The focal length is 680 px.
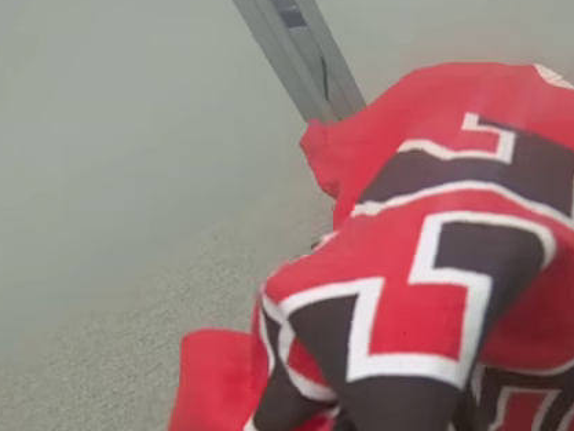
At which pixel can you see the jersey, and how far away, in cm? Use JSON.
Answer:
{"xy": [427, 320], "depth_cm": 8.2}

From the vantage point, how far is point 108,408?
1.283ft

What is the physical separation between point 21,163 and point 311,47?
0.32 meters

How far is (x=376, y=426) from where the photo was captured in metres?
0.08

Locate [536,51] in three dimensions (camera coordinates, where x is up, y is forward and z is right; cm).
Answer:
(18.6, 76.3, 28.0)

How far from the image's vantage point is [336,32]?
0.74 metres

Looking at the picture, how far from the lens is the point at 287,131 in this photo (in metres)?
0.77

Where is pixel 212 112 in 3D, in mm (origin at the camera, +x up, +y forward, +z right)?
(105, 753, -75)

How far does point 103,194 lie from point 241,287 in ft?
1.29

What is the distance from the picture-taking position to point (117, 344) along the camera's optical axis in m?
0.45

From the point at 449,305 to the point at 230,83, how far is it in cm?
68.0

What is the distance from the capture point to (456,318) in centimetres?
8.2

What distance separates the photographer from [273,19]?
73.0 cm

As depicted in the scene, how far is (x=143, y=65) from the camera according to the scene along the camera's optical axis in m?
0.73

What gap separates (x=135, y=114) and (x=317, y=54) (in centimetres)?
19.6
